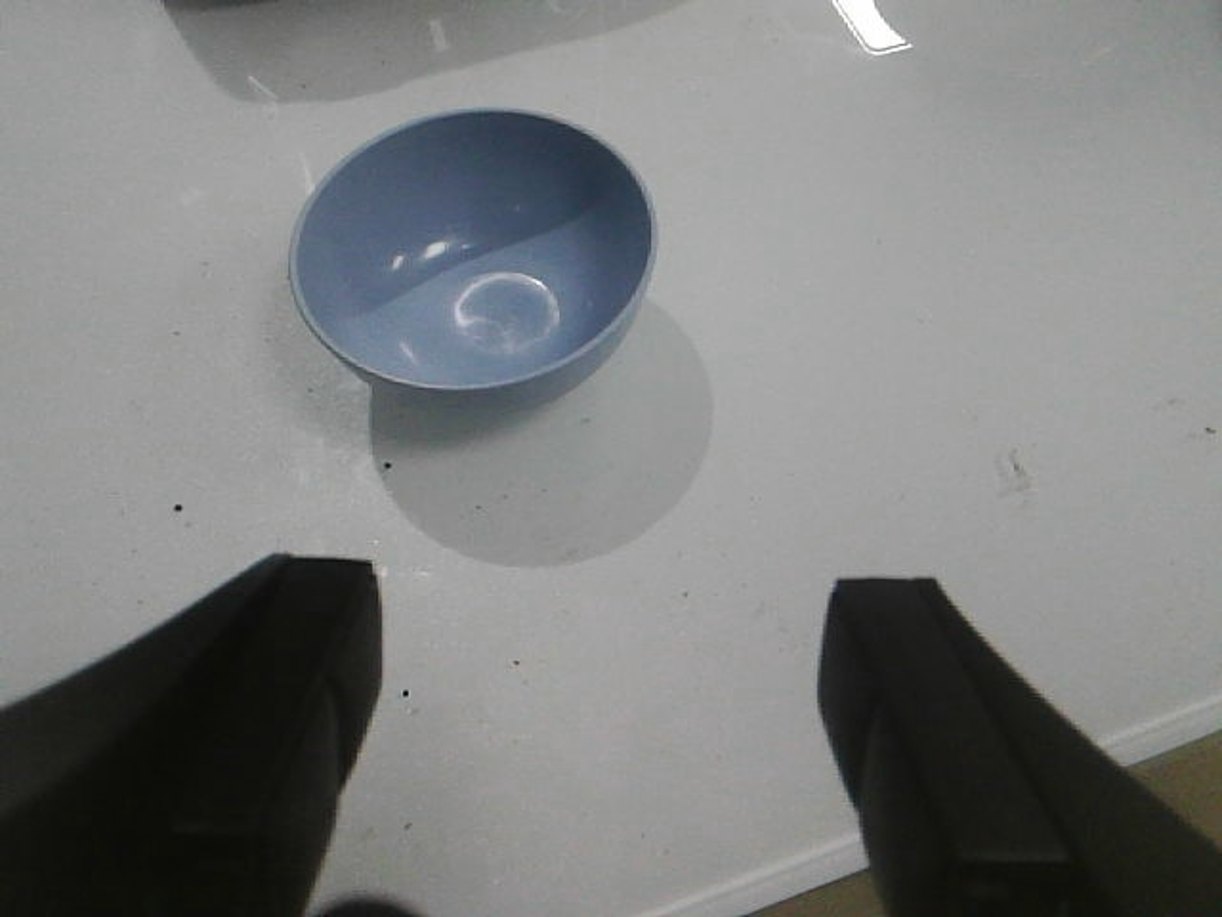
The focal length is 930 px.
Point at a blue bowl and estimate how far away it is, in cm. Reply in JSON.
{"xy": [472, 256], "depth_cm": 40.7}
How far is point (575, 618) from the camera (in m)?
0.33
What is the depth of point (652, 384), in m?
0.38
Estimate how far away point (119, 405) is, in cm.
38.4
